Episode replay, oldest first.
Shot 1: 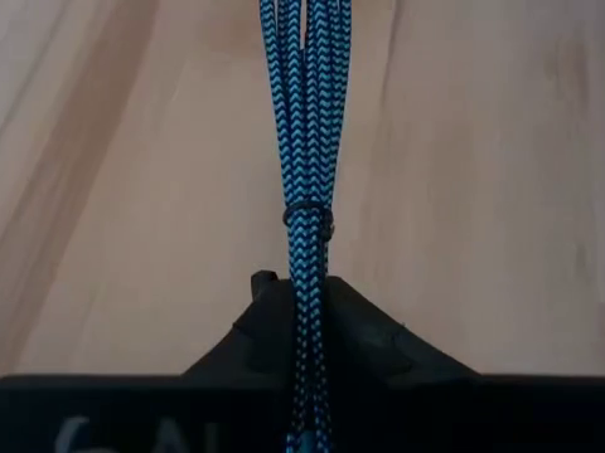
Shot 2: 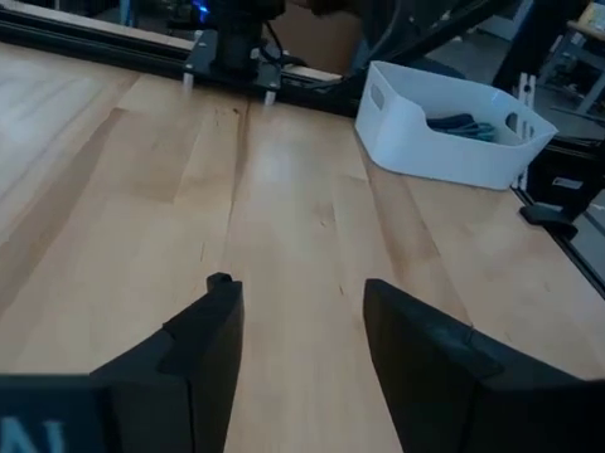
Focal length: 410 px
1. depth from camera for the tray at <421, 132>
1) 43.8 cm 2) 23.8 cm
1
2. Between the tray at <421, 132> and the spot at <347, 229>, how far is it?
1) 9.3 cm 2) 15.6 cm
2
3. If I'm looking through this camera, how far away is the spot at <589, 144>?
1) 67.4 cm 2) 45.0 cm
1
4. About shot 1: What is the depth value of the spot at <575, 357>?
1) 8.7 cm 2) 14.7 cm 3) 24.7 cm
2
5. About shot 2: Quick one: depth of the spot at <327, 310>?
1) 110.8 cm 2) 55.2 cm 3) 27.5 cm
3
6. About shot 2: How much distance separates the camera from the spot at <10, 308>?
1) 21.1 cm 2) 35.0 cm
1
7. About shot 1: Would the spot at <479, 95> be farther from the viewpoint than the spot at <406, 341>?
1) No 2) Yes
2
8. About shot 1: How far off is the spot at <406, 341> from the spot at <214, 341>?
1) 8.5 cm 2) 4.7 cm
1
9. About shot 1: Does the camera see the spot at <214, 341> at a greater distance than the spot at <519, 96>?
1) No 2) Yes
1
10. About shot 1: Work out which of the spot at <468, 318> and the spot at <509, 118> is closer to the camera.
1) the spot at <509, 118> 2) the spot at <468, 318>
2
